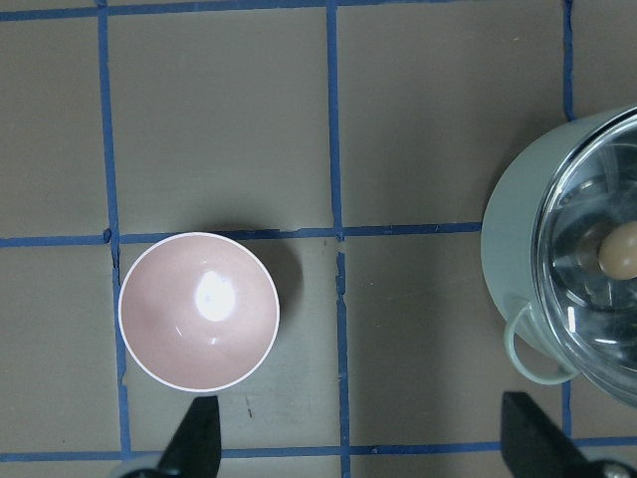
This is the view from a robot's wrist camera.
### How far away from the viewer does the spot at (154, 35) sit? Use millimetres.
477 mm.

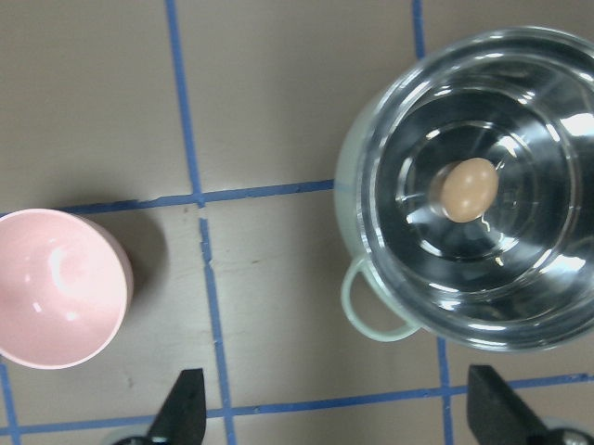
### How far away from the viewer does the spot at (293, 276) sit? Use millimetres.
463 mm.

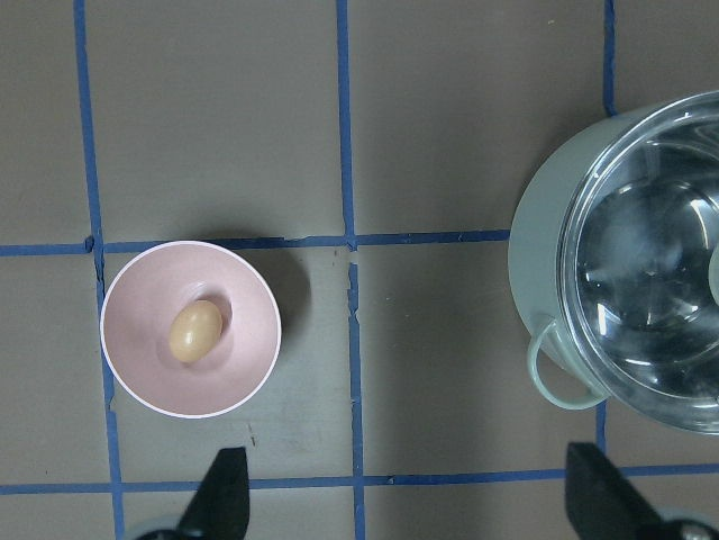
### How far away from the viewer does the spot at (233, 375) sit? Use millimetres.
480 mm.

